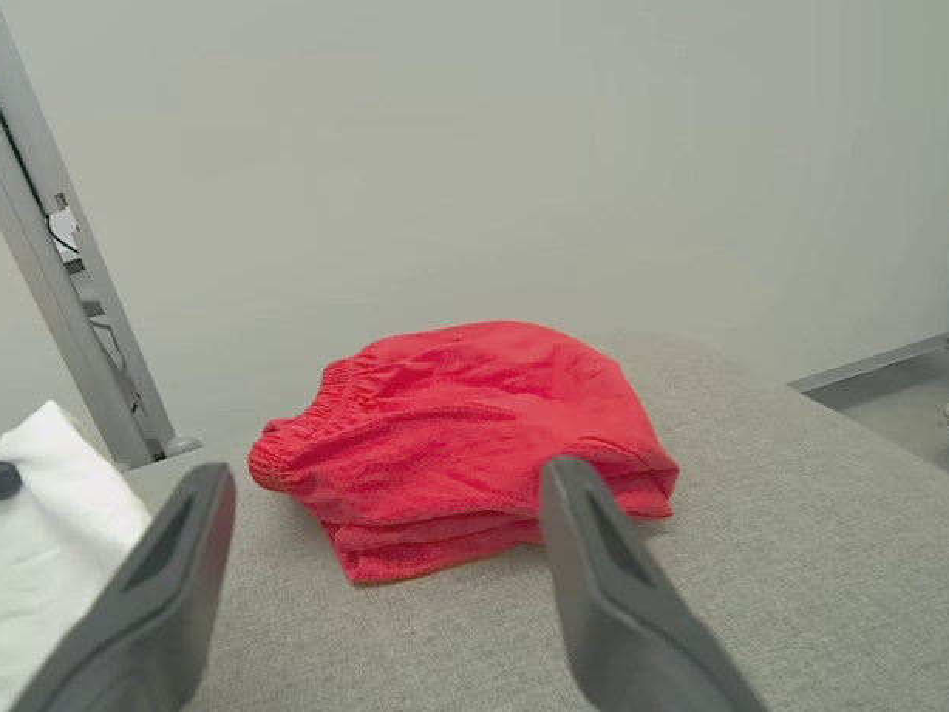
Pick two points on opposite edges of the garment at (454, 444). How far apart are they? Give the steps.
True size ≈ 15.5 cm
Opposite edges: (270, 488), (637, 401)
Apparent size = √((637 - 270)² + (488 - 401)²) = 377 px
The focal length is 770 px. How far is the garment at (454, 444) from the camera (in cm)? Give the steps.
Distance = focal length × true size / apparent size = 770 × 15.5 / 377 = 31.7 cm
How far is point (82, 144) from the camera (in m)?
0.670
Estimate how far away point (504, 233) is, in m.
0.778
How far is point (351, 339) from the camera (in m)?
0.789
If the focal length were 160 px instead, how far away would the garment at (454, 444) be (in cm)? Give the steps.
Distance = focal length × true size / apparent size = 160 × 15.5 / 377 = 6.6 cm
